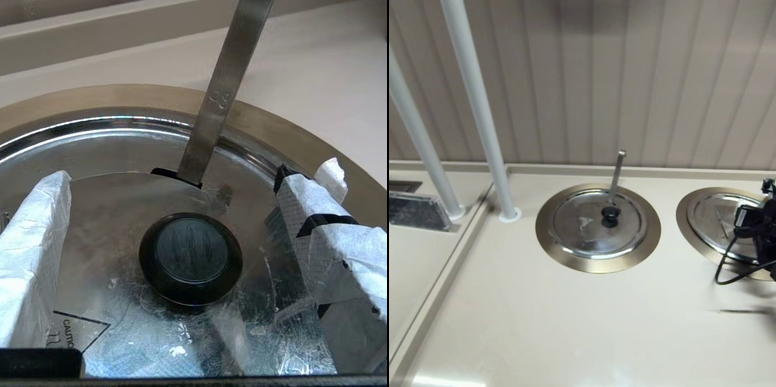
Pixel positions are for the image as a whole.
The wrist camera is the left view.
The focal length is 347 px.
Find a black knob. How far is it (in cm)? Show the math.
Pixel: (191, 258)
Endpoints: (154, 223), (226, 294)
Apparent span = √((226 - 154)² + (294 - 223)²) = 101 px
Real span ≈ 4.4 cm
Depth = focal length · real span / apparent span = 347 · 4.4 / 101 = 15.1 cm
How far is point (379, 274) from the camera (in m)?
0.07
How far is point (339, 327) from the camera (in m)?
0.08
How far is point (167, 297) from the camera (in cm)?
14.6
